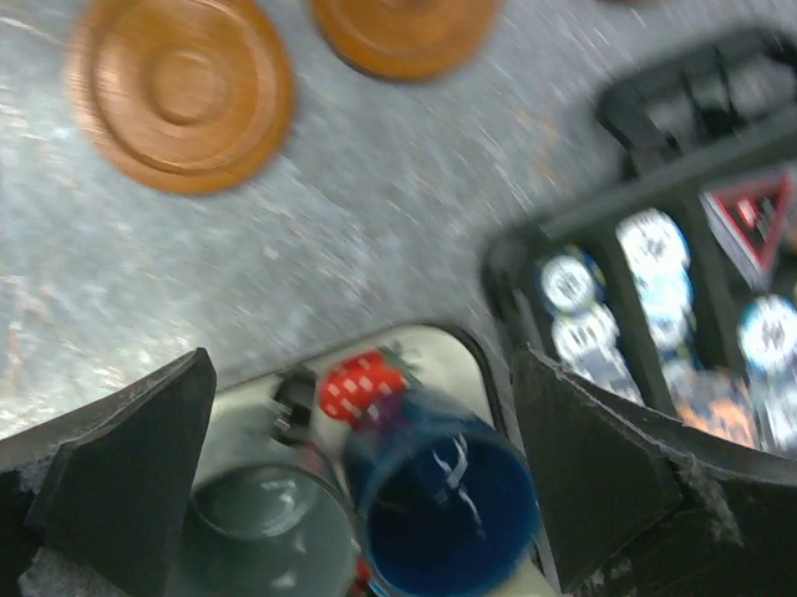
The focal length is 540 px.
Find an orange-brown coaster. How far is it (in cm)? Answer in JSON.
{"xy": [181, 75], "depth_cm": 27.2}
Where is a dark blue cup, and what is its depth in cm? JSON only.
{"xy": [441, 488], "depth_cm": 30.5}
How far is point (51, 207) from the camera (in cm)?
27.6
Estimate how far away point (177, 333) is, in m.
0.297
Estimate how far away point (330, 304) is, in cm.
31.1
